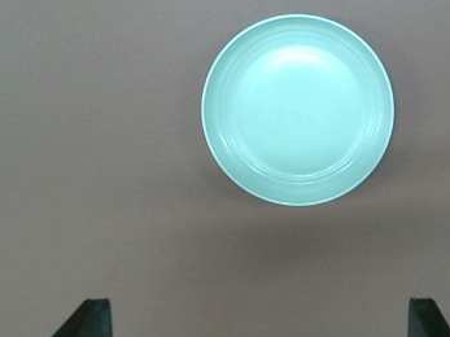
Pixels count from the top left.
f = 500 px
Please check if the green plate at pixel [296, 93]'s width goes beyond 400 mm. (yes/no) -> no
